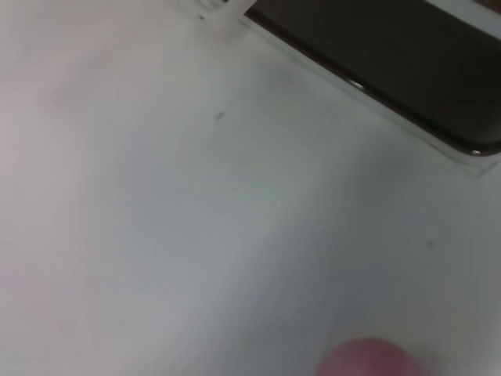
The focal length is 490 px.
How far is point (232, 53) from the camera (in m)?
0.274
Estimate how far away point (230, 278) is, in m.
0.247
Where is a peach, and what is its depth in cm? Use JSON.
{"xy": [368, 358], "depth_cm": 22.3}
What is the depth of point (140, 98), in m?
0.277
